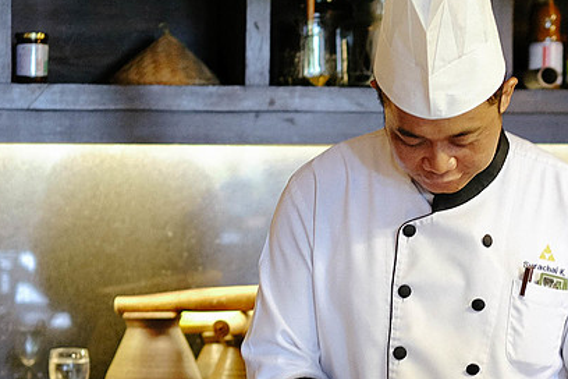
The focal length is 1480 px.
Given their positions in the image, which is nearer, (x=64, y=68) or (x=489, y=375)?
(x=489, y=375)

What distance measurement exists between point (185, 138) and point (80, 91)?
0.25 m

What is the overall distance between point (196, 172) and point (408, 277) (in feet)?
4.37

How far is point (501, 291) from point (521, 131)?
1.09 meters

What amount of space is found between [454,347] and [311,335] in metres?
0.24

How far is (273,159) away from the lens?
3701mm

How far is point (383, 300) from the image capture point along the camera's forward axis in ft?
8.01

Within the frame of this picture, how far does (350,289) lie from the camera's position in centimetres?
245

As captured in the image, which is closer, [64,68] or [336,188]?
[336,188]

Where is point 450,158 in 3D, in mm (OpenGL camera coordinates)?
(258, 49, -2289)

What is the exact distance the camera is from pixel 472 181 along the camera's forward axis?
2461 mm

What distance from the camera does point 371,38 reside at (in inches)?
136

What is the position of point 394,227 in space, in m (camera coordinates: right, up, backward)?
(0.18, -0.06, -2.46)

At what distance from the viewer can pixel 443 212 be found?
8.02 feet

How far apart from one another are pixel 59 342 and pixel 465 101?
168 cm

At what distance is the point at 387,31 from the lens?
235 centimetres

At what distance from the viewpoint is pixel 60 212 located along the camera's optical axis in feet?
11.9

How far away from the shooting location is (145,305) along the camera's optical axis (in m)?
3.38

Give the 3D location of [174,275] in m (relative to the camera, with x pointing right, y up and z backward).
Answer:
(-0.27, -0.21, -3.68)

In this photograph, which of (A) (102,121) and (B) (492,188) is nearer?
(B) (492,188)

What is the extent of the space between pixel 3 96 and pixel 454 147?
52.1 inches
